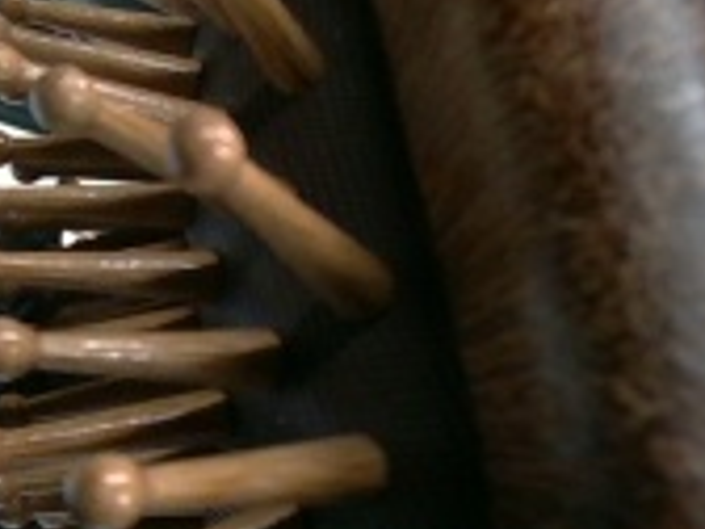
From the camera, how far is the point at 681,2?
5.7cm

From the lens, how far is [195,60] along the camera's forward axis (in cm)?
9.4

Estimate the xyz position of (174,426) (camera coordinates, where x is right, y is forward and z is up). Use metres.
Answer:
(-0.016, 0.081, -0.015)

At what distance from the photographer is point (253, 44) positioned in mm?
80

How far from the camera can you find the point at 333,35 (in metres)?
0.077

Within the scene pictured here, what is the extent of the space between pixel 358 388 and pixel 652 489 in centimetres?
2.6

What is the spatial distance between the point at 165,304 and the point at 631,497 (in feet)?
0.162

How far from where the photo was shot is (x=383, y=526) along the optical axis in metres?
0.069

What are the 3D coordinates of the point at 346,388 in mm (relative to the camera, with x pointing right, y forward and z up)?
(-1, 73, -10)

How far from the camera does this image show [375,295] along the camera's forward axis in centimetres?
7.0

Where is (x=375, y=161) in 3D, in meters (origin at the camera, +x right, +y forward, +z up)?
(0.001, 0.072, 0.008)

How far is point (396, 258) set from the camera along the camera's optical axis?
0.070m

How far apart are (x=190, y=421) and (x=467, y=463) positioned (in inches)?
1.12

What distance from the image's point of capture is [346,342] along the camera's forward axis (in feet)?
0.241

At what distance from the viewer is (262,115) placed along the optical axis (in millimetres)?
84

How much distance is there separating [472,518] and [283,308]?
0.083 feet

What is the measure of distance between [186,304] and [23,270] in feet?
0.053

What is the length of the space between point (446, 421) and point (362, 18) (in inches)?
1.28
